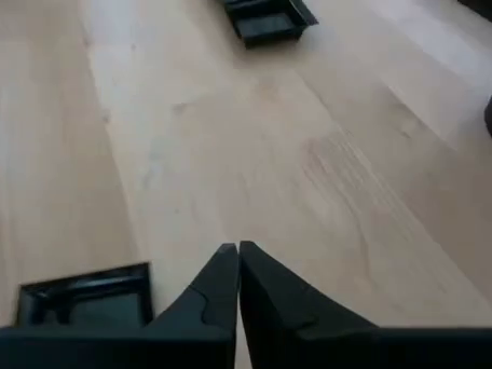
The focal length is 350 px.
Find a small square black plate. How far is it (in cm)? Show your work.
Position in the image: (98, 300)
Edge pixels: (17, 307), (150, 294)
Size in the image = √((150 - 17)² + (307 - 294)²) = 134 px
Real size ≈ 6.5 cm
Depth = focal length · real size / size in the image = 350 · 6.5 / 134 = 17.0 cm
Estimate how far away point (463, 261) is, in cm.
16.5
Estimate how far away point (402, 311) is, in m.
0.15
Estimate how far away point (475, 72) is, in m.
0.24
